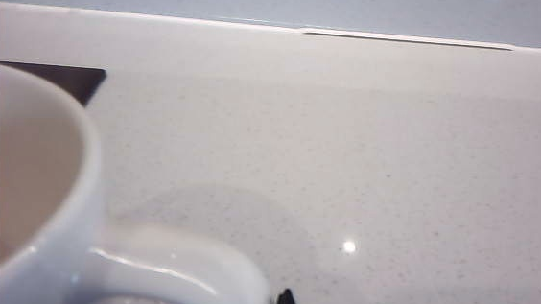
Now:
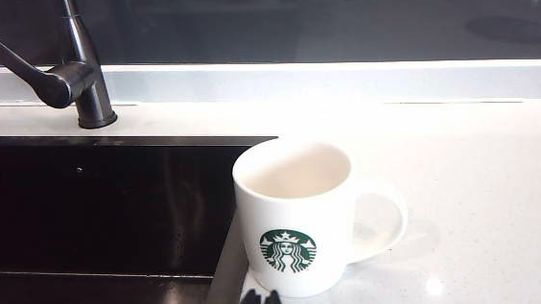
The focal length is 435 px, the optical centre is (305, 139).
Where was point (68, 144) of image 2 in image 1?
out of view
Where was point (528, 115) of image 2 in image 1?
[519, 72]
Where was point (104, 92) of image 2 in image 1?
out of view
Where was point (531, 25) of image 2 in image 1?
out of view
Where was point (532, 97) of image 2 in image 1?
[521, 46]
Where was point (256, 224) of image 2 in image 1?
out of view
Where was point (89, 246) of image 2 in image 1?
out of view
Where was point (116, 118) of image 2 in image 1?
out of view
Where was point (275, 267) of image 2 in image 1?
out of view
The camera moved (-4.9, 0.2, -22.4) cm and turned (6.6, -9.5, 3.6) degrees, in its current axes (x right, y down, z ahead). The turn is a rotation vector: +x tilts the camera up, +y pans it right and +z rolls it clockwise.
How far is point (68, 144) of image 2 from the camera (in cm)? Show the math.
Match in image 1: out of view, so can't triangulate
Depth: about 52.4 cm
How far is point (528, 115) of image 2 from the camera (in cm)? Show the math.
Match in image 1: (519, 72)
Lens distortion: small
Without the rotation = (519, 72) rotated by (-6.6, 9.5, -3.6) degrees = (610, 102)
Shift in x = 610 - 528 = 82 px
Pixels from centre = 610 - 305 = 305 px
Depth = (focal length * move right - pixels from centre * move ahead) / shift = (435 * (-4.9) - 305 * (-22.4)) / 82 = (-2131.5 - (-6832)) / 82 = 4700.5 / 82 = 57.3 cm
